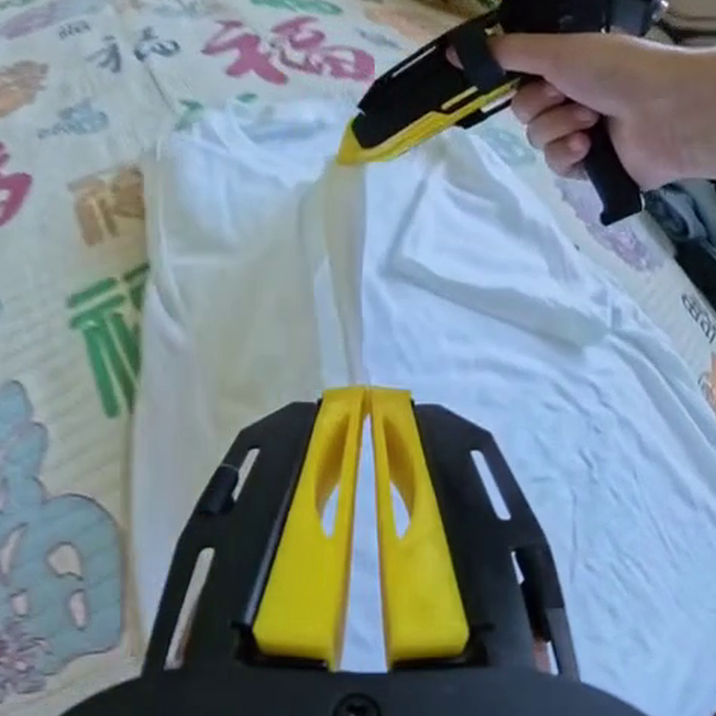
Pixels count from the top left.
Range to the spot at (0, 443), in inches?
Close to 6.8 in.
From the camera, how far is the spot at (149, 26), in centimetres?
Roughly 37.8 cm from the viewpoint.
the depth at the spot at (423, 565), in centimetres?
7.0 cm or so.
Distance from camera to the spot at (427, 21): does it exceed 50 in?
Nope.
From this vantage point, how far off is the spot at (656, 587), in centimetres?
That's 21.7 cm.
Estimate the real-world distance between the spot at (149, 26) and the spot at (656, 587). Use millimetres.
That's roughly 721 mm.
